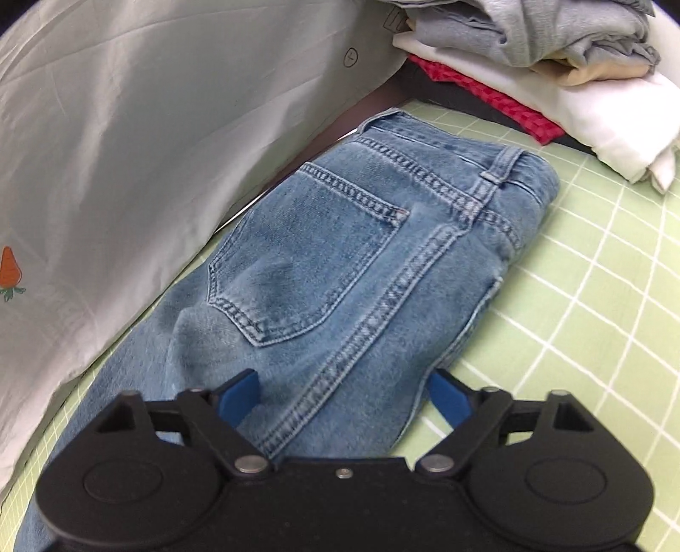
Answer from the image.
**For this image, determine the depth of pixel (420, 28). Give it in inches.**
9.0 inches

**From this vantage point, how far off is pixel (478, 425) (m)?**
0.069 metres

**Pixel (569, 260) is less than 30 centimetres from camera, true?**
Yes

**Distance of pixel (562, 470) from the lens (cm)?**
4.4 centimetres

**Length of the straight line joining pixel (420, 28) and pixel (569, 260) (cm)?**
26.2 centimetres

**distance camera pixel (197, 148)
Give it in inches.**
10.1 inches

